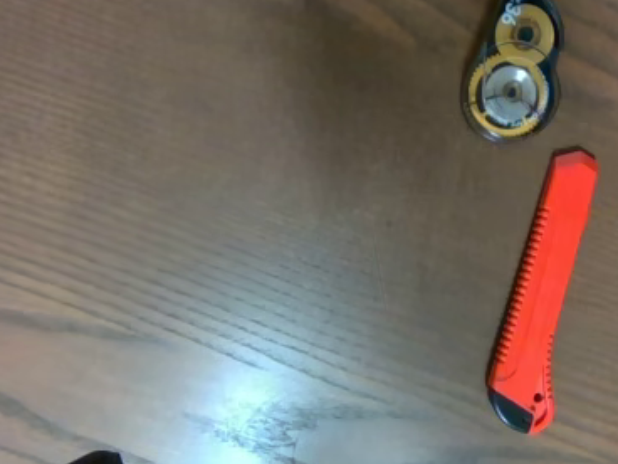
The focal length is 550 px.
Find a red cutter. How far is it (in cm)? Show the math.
Location: (519, 374)
Edge pixels: (515, 427), (565, 154)
Size in pixels = √((565 − 515)² + (427 − 154)²) = 278 px
True size ≈ 14.3 cm
Distance = focal length × true size / size in pixels = 550 × 14.3 / 278 = 28.3 cm
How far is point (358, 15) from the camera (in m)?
0.266
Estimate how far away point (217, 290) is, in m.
0.282
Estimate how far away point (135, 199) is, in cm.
27.2
